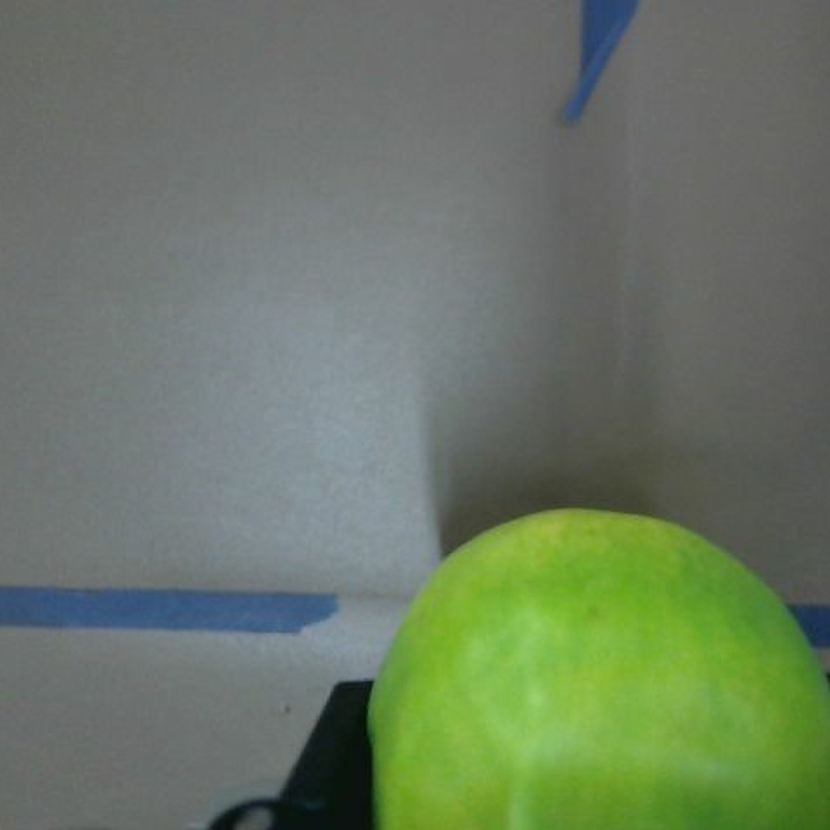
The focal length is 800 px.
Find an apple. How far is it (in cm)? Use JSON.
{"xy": [590, 673], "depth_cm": 11.9}
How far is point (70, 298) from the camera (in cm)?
16.0
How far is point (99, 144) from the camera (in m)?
0.152
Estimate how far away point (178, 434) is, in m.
0.166
